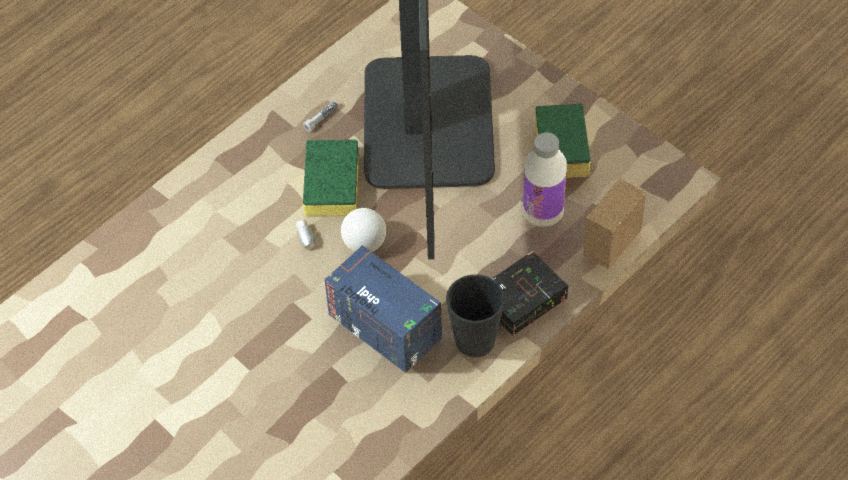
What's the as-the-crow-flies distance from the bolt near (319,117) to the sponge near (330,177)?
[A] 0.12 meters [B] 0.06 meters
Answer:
A
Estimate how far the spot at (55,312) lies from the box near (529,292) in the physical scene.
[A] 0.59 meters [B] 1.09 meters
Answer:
A
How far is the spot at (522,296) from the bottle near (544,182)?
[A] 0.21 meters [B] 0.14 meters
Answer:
B
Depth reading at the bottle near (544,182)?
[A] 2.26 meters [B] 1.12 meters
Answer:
A
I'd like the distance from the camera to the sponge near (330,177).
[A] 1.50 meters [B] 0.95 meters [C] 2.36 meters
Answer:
C
